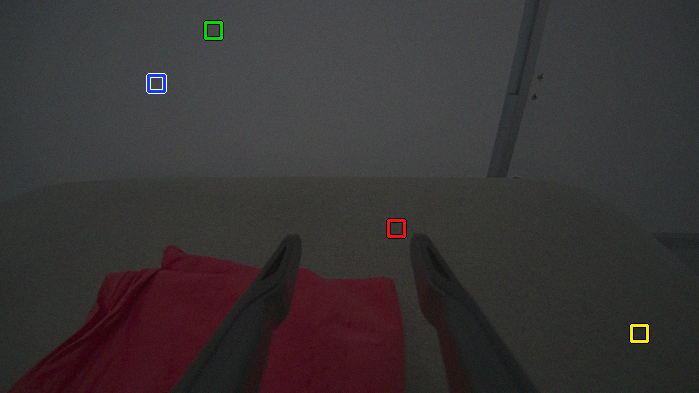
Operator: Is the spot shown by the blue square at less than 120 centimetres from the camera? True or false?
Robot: true
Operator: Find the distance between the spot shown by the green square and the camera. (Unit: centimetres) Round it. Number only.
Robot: 48
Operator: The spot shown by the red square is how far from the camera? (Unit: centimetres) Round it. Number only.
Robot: 30
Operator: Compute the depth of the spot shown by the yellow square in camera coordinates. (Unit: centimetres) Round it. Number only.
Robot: 19
